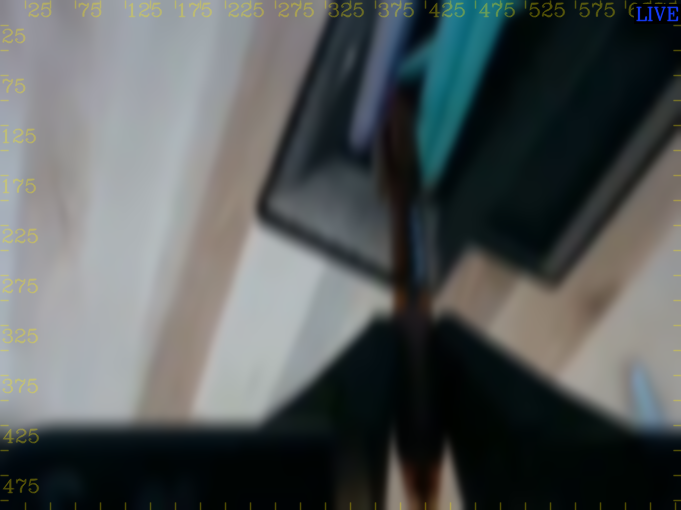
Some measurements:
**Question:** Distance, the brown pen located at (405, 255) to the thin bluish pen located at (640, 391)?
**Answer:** ~18.9 cm.

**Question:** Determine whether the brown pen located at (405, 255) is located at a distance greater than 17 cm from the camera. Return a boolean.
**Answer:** False

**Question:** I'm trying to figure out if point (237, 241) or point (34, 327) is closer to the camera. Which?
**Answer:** Point (237, 241).

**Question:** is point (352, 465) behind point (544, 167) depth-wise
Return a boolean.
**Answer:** False

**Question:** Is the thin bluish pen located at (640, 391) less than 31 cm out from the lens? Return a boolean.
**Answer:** True

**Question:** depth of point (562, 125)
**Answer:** ~18.4 cm.

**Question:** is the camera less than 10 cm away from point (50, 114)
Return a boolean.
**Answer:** False

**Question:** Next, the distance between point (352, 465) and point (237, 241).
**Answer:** ~21.0 cm.

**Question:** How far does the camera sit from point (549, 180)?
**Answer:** ~19.2 cm.

